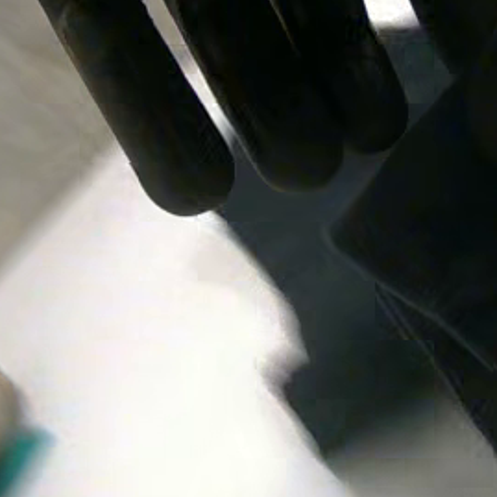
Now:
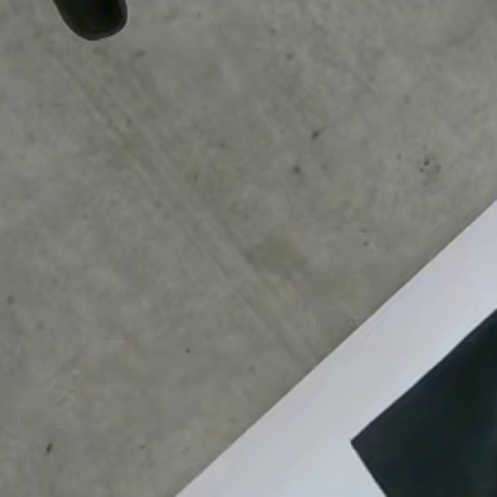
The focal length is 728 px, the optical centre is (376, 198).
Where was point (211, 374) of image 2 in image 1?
[7, 167]
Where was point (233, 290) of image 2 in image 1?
[16, 85]
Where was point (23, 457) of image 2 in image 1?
out of view
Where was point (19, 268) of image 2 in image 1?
out of view
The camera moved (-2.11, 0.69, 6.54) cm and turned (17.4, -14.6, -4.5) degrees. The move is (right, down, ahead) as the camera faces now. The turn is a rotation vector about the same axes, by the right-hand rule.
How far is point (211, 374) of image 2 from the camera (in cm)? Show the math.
Match in image 1: (7, 167)
Lens distortion: small
Without the rotation = (7, 167) rotated by (-17.4, 14.6, 4.5) degrees = (207, 366)
Parallax in y = 366 - 374 = -8 px, too small to triangulate
Depth: about 63.3 cm
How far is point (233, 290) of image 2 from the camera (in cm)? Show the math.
Match in image 1: (16, 85)
Lens distortion: small
Without the rotation = (16, 85) rotated by (-17.4, 14.6, 4.5) degrees = (228, 290)
Parallax in x = 228 - 233 = -5 px, too small to triangulate
Depth: about 64.8 cm
